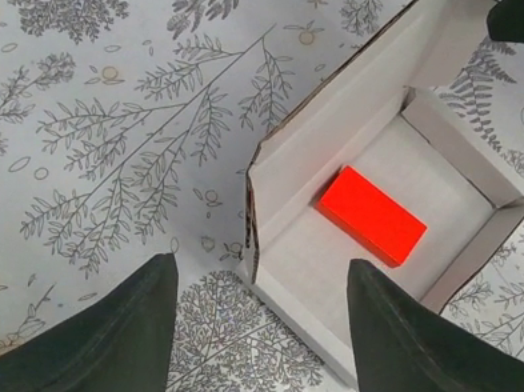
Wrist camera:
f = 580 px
> With respect to the paper box at (402,156), what is the relative position of the small red block at (355,203) along the camera's left/right, up/down and forward/back axes? A rough figure will do.
left 3 cm, down 2 cm and back 3 cm
> Is the small red block at (355,203) too wide for a parallel gripper with a 4 cm stroke? (Y/N)
N
